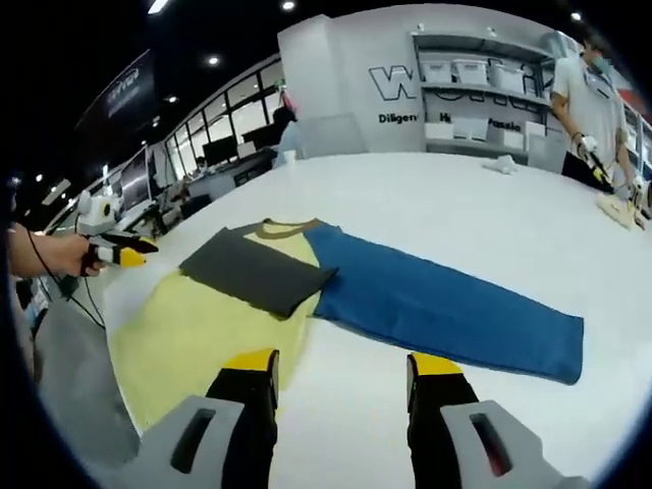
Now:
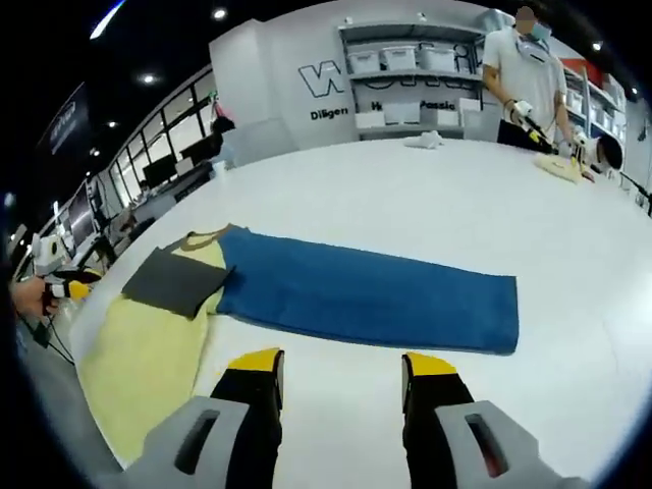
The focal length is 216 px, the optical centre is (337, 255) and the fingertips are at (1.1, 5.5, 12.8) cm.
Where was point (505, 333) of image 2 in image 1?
[571, 364]
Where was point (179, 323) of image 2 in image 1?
[262, 318]
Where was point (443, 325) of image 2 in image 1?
[523, 351]
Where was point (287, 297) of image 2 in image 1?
[398, 311]
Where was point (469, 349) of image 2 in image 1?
[542, 375]
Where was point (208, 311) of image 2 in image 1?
[307, 313]
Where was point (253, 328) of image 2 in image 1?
[360, 339]
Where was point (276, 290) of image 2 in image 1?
[383, 301]
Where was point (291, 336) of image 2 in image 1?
[404, 352]
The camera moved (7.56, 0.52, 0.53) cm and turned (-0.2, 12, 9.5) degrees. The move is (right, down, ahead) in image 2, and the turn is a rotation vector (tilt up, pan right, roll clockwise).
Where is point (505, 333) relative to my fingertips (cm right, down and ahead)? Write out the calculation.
Same point in image 1: (571, 364)
Lens distortion: too large to triangulate
Depth ≈ 13.1 cm
Right of the camera ≈ 13.9 cm
Down from the camera ≈ 6.4 cm
From the fingertips = (right, down, depth) - fingertips = (13.9, 6.4, 13.1) - (1.1, 5.5, 12.8) = (12.8, 0.9, 0.3) cm
Between the fingers? no
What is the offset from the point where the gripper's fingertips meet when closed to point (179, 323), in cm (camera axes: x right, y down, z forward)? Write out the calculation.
Same point in image 1: (262, 318)
Lens distortion: too large to triangulate
Depth ≈ 20.1 cm
Right of the camera ≈ -19.1 cm
Down from the camera ≈ 8.2 cm
From the fingertips = (right, down, depth) - fingertips = (-19.1, 8.2, 20.1) - (1.1, 5.5, 12.8) = (-20.2, 2.7, 7.3) cm
Between the fingers? no
